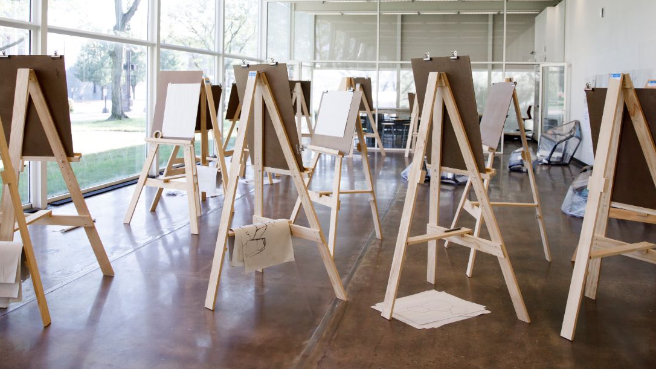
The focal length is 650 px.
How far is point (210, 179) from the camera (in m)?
5.879
